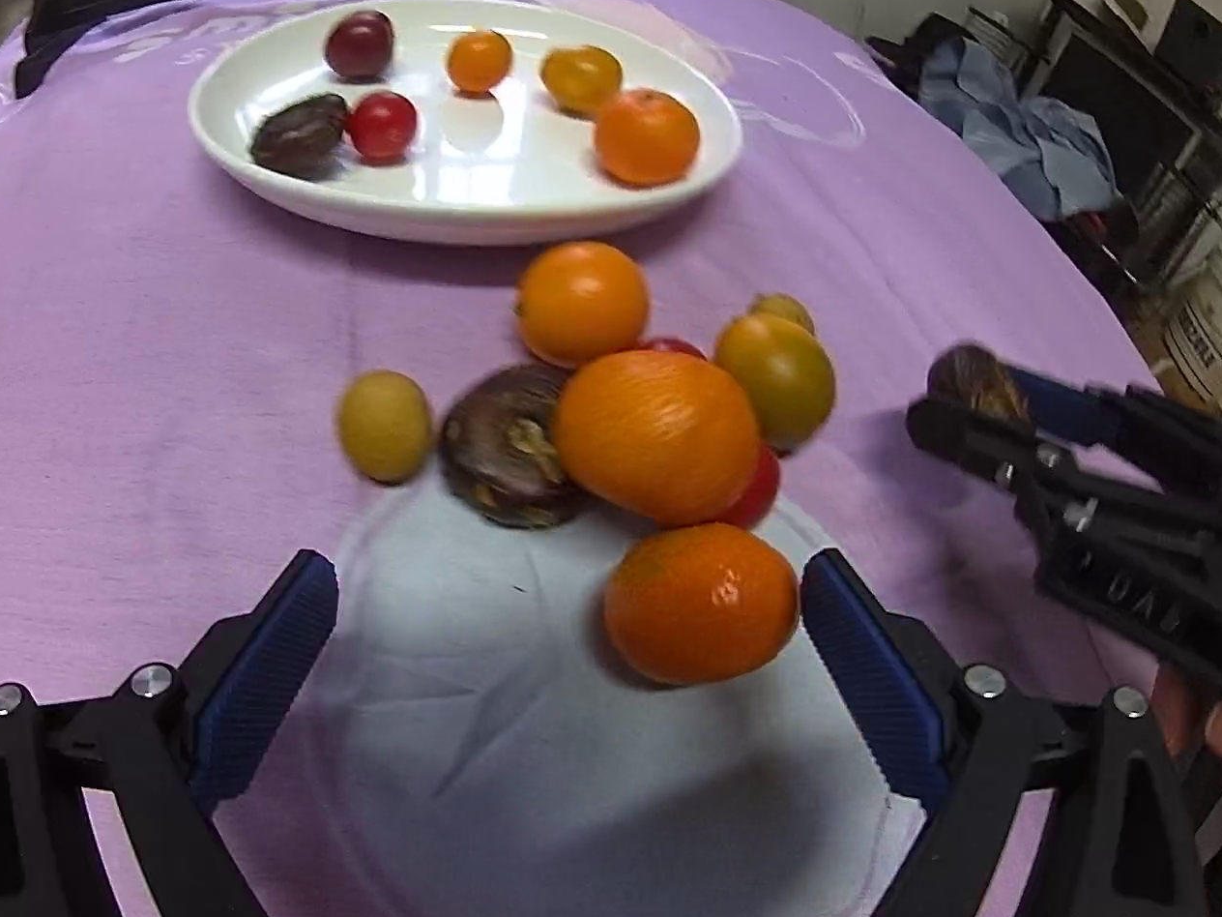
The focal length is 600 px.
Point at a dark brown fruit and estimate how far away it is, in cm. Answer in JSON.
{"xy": [498, 454], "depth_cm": 14.2}
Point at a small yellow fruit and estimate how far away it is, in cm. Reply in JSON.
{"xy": [385, 415], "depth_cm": 14.1}
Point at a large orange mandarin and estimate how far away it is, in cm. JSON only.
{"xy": [659, 432], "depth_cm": 11.8}
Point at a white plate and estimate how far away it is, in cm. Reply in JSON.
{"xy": [492, 170], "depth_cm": 23.6}
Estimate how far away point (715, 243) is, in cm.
24.3
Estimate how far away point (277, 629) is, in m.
0.085
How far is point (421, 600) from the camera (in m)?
0.133
